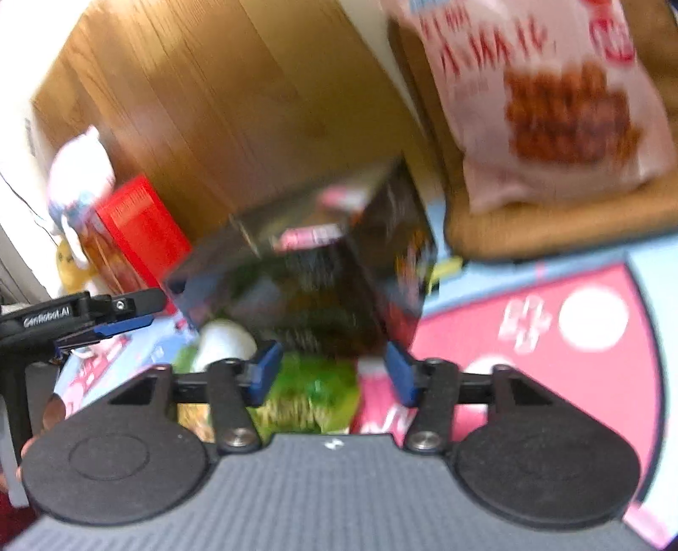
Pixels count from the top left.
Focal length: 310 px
Estimate depth: point (x=259, y=98).
A. 0.610 meters B. 0.327 meters
B
Point (x=254, y=160) and point (x=476, y=189): which one is nearer to the camera?
A. point (x=254, y=160) B. point (x=476, y=189)
B
How far is point (x=327, y=149) from me, looking through this camera?
A. 0.360 meters B. 0.037 meters C. 0.080 meters D. 0.169 meters
A
Compute the depth of point (x=230, y=182) in camera coordinates.
A. 0.683 meters B. 0.262 meters C. 0.423 meters
C
Give me the range from the camera to point (x=479, y=438).
A. 0.081 meters B. 0.034 meters C. 0.052 meters D. 0.126 meters
C
Could you estimate how far point (x=282, y=56) is from the camera?
A. 0.164 meters B. 0.286 meters
B
